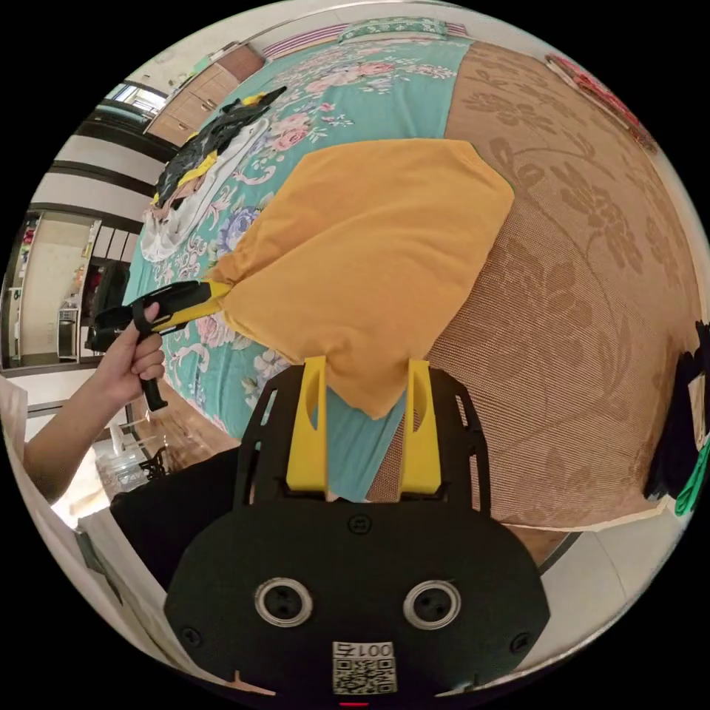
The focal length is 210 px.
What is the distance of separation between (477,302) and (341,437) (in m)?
0.191

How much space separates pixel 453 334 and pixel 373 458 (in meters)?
0.145

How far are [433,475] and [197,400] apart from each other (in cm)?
38.9

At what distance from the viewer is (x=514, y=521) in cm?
15.4

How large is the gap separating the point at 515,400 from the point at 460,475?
160 millimetres

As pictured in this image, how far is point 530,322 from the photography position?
0.163 meters

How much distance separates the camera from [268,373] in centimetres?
23.5

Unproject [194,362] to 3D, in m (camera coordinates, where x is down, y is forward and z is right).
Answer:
(0.000, 0.295, -0.280)

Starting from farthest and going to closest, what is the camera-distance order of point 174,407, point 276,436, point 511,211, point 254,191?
point 174,407
point 254,191
point 511,211
point 276,436

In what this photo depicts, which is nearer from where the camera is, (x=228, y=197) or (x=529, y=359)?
(x=529, y=359)

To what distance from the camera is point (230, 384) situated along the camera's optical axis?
10.30 inches

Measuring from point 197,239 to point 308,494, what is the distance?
488mm

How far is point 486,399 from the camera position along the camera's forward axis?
0.175 metres

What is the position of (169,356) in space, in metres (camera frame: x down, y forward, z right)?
(-0.014, 0.331, -0.394)

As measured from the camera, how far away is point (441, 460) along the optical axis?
0.216ft

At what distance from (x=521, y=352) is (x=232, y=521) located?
0.239 metres

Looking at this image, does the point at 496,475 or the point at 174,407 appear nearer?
the point at 496,475

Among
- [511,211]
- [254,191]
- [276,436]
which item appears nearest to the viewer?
[276,436]

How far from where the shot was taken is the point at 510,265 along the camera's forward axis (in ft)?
0.542

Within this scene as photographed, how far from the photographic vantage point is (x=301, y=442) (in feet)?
0.237

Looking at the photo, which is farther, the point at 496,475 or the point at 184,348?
the point at 184,348

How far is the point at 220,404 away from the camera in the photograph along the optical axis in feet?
0.894

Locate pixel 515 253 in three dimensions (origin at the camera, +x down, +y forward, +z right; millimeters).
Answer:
(-115, 162, 167)
